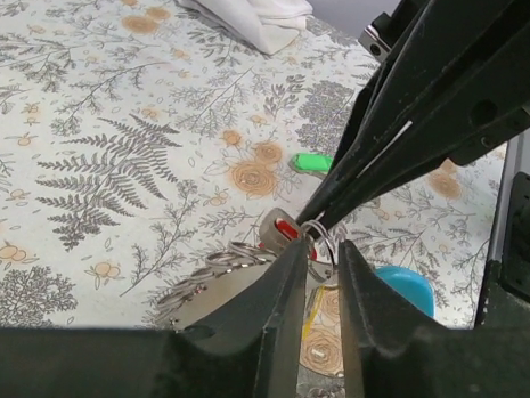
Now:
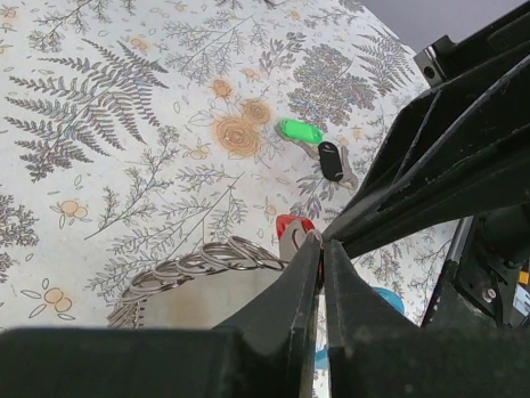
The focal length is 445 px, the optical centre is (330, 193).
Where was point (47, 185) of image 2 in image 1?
[80, 252]
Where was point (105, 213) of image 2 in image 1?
[136, 269]
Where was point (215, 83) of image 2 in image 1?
[225, 134]
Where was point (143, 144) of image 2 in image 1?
[164, 200]
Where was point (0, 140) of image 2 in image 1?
[34, 219]
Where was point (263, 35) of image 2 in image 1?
[264, 84]
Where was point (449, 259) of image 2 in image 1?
[490, 259]
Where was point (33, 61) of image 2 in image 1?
[56, 145]
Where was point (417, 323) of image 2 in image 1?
[469, 327]
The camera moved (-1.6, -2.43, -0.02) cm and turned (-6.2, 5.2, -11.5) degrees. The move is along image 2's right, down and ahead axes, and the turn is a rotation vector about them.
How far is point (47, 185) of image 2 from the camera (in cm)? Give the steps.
Match in image 1: (80, 252)
Lens distortion: small
With the camera's turn undone = (80, 252) rotated by (6.2, -5.2, 11.5) degrees = (22, 148)
Shift in y = 148 - 185 = -37 px
Pixels from centre = 148 - 193 = -45 px
Depth = (focal length * move down - pixels from centre * move ahead) / shift = (445 * (-2.43) - (-45) * (-0.02)) / (-37) = (-1081.35 - 0.9) / (-37) = -1082.25 / (-37) = 29.2 cm
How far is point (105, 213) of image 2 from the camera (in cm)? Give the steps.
Match in image 1: (136, 269)
Lens distortion: small
With the camera's turn undone = (136, 269) rotated by (6.2, -5.2, 11.5) degrees = (81, 177)
Shift in y = 177 - 213 = -36 px
Pixels from centre = 177 - 193 = -16 px
Depth = (focal length * move down - pixels from centre * move ahead) / shift = (445 * (-2.43) - (-16) * (-0.02)) / (-36) = (-1081.35 - 0.32) / (-36) = -1081.67 / (-36) = 30.0 cm
